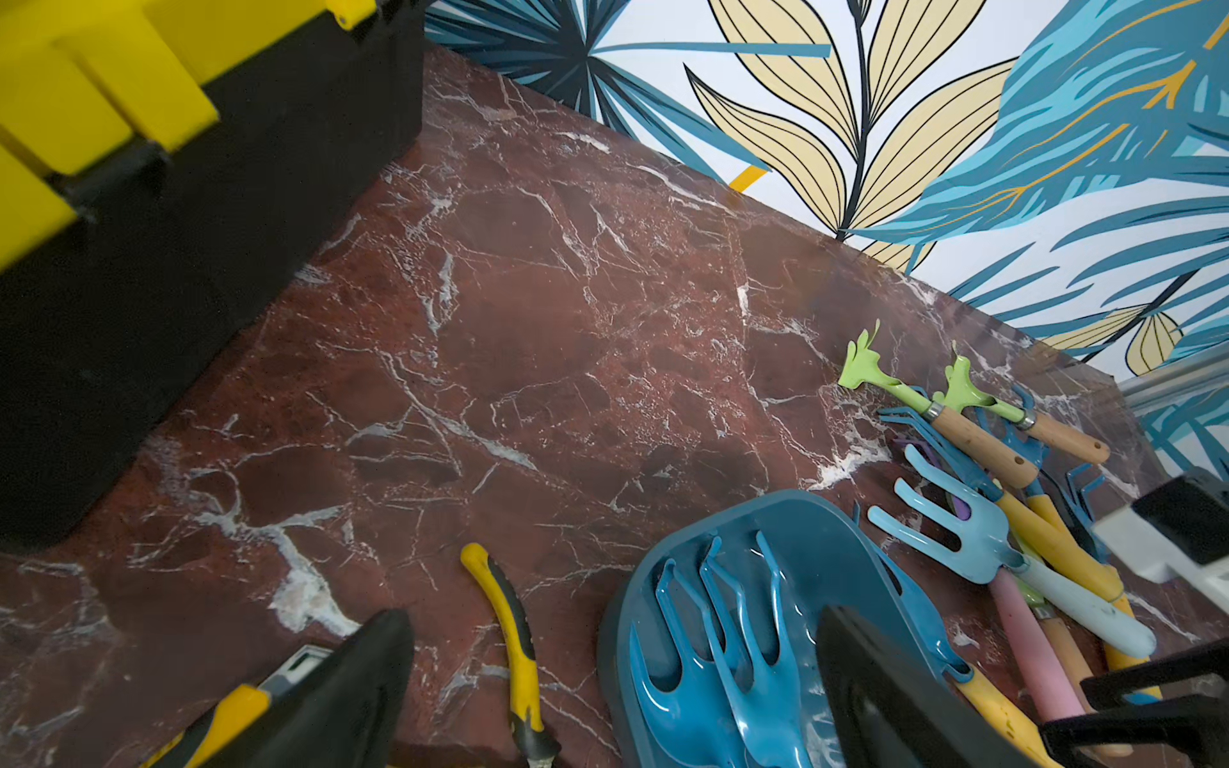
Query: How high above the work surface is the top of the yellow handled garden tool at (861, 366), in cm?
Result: Approx. 5.2 centimeters.
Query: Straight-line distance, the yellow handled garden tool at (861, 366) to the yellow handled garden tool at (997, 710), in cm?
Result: Approx. 25.1 centimeters.
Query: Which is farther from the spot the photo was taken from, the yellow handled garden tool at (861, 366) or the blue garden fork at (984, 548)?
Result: The yellow handled garden tool.
